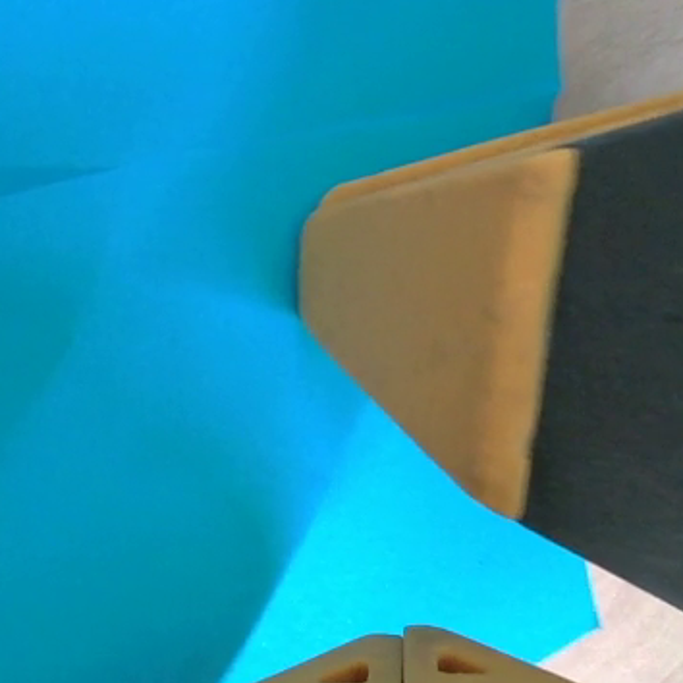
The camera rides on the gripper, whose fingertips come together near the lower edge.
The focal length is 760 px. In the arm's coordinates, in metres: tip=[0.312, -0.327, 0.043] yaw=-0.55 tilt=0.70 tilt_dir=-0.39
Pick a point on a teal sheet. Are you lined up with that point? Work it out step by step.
Teal sheet: at (62, 141)
Spot straight below the gripper: (292, 574)
Offset right in the picture ≈ -0.025 m
Offset up in the picture ≈ 0.062 m
Picture right, in the arm's axes = (cos(yaw), sin(yaw)) = (cos(-0.55), sin(-0.55)) = (0.853, -0.523)
Picture up, in the arm's axes = (-sin(yaw), cos(yaw)) = (0.523, 0.853)
Move = offset right · picture right + offset up · picture up = -0.025 · (0.853, -0.523) + 0.062 · (0.523, 0.853) = (0.011, 0.066) m
Target = tip + move = (0.312, -0.327) + (0.011, 0.066) = (0.323, -0.261) m
Length of the move = √(0.011² + 0.066²) = 0.067 m
Lined up (within 0.02 m)? 0.067 ≥ 0.02, so no
